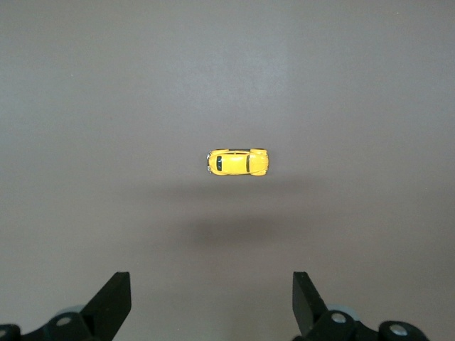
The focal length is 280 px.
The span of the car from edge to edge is 0.045 m.
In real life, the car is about 0.108 m long.
